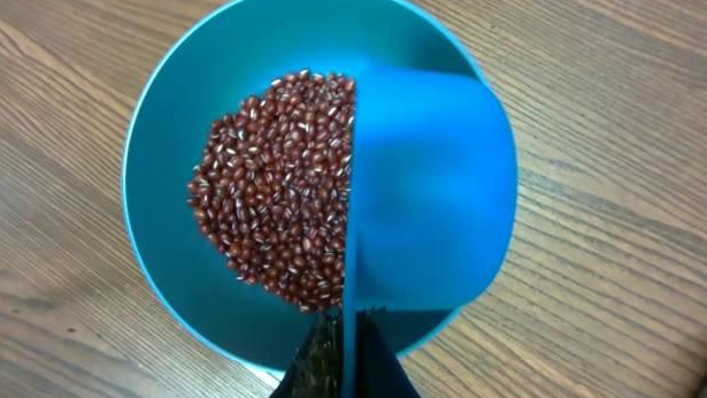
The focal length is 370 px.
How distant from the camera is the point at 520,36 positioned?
246mm

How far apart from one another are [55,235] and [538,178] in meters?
0.353

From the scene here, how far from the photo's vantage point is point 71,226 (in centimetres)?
28.1

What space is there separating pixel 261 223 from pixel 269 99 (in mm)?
68

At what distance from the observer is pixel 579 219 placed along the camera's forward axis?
0.781ft

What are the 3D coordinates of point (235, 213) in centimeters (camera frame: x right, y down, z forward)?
(-6.4, 0.8, 20.3)

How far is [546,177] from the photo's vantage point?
0.241 m

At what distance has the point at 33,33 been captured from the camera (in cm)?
29.0

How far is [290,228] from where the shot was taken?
8.13 inches

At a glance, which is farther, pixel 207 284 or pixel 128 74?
pixel 128 74

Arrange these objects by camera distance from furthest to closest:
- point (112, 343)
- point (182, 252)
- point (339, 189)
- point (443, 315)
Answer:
point (112, 343) > point (339, 189) > point (182, 252) > point (443, 315)

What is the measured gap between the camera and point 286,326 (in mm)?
185

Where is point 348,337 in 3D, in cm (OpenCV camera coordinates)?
(-0.1, 2.9, 7.7)

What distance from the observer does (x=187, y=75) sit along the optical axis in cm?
17.4

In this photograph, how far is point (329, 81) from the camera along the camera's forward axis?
0.208 meters

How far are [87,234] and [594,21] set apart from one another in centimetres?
38.8

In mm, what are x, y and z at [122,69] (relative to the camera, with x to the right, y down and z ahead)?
(-175, -98, 280)

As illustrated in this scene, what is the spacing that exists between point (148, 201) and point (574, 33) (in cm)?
27.4

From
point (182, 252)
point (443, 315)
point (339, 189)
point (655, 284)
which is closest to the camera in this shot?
point (443, 315)

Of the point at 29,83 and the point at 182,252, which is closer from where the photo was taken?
the point at 182,252

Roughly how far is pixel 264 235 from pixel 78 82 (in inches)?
8.34

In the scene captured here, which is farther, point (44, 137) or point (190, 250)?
point (44, 137)

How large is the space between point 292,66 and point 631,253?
237mm
